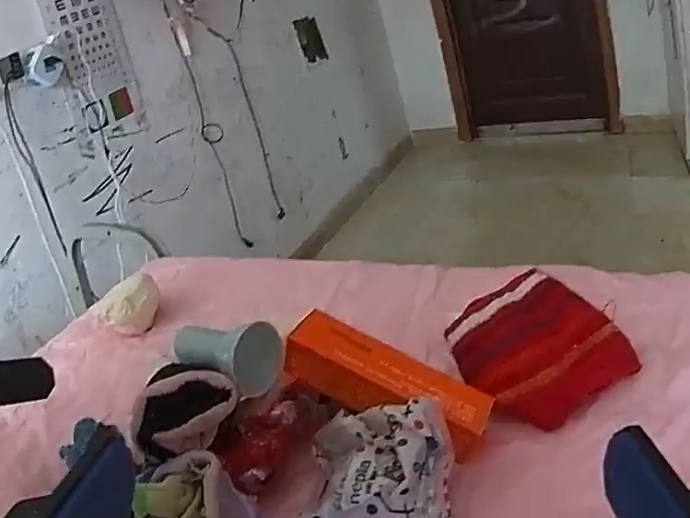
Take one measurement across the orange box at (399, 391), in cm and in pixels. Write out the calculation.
Real span: about 9.0 cm
Edges: (289, 336), (481, 432)
Apparent span = sqrt((481 - 289)^2 + (432 - 336)^2) = 215 px
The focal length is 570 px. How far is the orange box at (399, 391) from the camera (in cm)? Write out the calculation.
Depth = focal length * real span / apparent span = 570 * 9.0 / 215 = 23.9 cm
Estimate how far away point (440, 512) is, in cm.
19.3
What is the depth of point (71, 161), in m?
1.19
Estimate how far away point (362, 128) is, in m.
2.59
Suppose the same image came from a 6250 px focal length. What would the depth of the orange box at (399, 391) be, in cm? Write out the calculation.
Depth = focal length * real span / apparent span = 6250 * 9.0 / 215 = 261.6 cm
